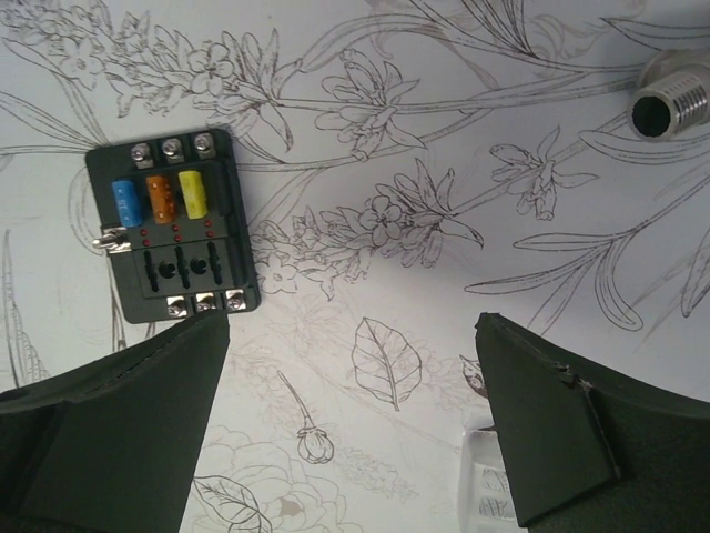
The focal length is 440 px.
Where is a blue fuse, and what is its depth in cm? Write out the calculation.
Pixel: (124, 189)
Edge pixels: (122, 180), (133, 226)
Apparent size = sqrt((133 - 122)**2 + (226 - 180)**2) = 47 px
Actual size ~ 1.9 cm
Depth = focal length * actual size / apparent size = 440 * 1.9 / 47 = 17.8 cm
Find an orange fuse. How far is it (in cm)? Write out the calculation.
Pixel: (159, 183)
Edge pixels: (156, 175), (167, 222)
Apparent size = sqrt((167 - 156)**2 + (222 - 175)**2) = 48 px
Actual size ~ 1.9 cm
Depth = focal length * actual size / apparent size = 440 * 1.9 / 48 = 17.4 cm
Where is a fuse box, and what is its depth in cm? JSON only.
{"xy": [173, 239], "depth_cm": 19.0}
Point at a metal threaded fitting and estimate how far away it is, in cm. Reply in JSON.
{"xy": [669, 104], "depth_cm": 14.1}
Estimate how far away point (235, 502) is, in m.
0.240
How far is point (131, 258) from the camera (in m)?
0.208
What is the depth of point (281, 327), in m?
0.215
